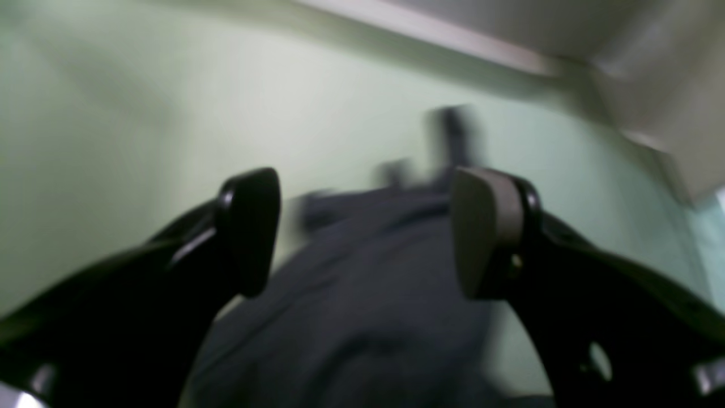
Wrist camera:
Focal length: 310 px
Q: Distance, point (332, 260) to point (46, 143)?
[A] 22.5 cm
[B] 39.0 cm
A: A
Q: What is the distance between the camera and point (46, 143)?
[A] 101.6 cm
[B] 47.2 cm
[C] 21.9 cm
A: C
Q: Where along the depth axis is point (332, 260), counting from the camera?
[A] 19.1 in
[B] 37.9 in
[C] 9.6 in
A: C
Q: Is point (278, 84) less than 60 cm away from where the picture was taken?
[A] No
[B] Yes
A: B
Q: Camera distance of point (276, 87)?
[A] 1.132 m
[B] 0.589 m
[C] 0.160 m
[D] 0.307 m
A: D
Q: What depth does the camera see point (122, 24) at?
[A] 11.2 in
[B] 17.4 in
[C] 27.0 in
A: A
